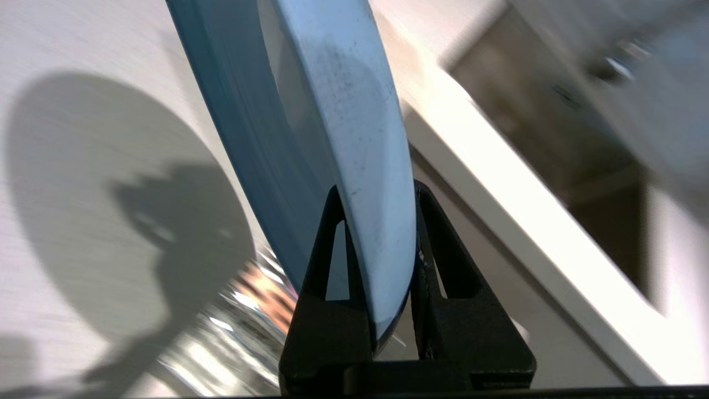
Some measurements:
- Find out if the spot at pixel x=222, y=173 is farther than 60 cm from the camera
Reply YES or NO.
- NO.
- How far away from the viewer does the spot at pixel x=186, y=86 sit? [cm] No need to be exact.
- Approx. 32 cm.
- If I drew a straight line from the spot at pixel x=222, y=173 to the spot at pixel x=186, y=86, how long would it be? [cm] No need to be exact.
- Approx. 9 cm.
